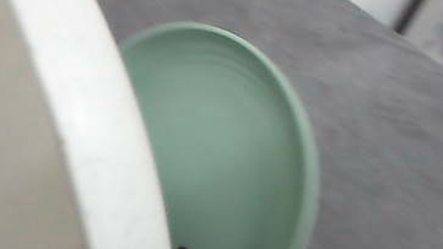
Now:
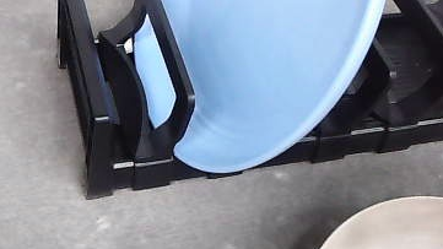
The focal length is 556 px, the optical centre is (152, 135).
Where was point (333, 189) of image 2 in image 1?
out of view
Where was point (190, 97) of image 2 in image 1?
out of view
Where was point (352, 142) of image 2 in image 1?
out of view
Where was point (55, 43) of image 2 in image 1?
out of view
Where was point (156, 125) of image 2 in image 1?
out of view
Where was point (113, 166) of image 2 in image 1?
out of view
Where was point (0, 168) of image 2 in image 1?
out of view
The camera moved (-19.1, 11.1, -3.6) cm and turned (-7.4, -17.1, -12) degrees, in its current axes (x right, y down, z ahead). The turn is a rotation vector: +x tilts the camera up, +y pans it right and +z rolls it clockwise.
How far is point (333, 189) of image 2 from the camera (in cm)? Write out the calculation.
In image 1: out of view, so can't triangulate
Estimated depth ≈ 37.1 cm
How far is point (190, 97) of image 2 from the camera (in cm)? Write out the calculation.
In image 1: out of view, so can't triangulate
Estimated depth ≈ 30.1 cm
